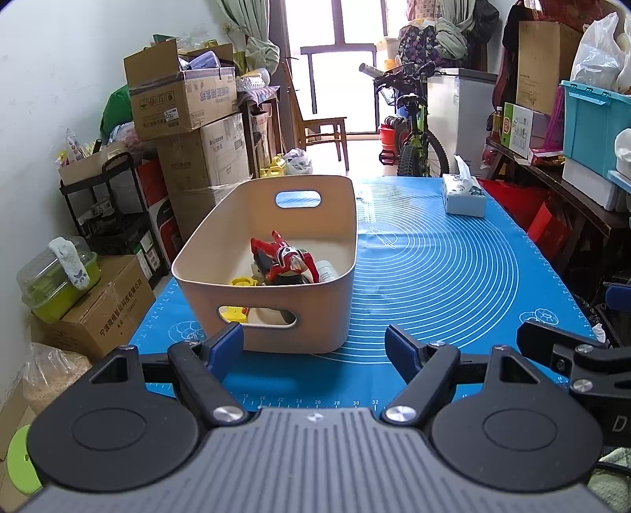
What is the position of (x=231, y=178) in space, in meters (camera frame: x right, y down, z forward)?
(-0.394, -0.364, 1.285)

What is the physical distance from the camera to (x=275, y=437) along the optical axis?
0.167 feet

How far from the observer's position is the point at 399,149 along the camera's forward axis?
191.4 centimetres

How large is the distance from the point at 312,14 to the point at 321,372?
138.47 inches

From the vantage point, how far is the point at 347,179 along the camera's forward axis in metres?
0.471

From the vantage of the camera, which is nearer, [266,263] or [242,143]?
[266,263]

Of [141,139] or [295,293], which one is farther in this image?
[141,139]

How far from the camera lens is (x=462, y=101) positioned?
1.329 metres

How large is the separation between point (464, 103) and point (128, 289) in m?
1.859

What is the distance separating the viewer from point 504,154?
3.671 ft

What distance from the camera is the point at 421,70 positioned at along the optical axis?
1.331 meters

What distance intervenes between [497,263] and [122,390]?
526 millimetres

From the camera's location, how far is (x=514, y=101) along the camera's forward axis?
1040 millimetres

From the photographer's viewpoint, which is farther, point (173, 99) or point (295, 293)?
point (173, 99)

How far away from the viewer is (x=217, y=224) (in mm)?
417

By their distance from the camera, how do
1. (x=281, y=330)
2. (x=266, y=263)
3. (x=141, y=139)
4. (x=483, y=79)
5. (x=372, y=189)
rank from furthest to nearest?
(x=483, y=79) → (x=141, y=139) → (x=372, y=189) → (x=266, y=263) → (x=281, y=330)

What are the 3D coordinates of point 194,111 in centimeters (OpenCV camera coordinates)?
(-44.9, -53.9, 92.1)

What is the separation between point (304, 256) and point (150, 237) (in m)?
1.103

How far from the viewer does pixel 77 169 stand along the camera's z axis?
808 mm

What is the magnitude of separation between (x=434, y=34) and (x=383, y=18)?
1305 mm

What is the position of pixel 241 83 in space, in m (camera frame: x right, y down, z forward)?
(-0.385, -0.886, 1.279)

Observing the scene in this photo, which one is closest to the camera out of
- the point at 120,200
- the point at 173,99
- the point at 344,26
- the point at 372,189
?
the point at 372,189

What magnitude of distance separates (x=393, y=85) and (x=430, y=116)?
67.7 centimetres
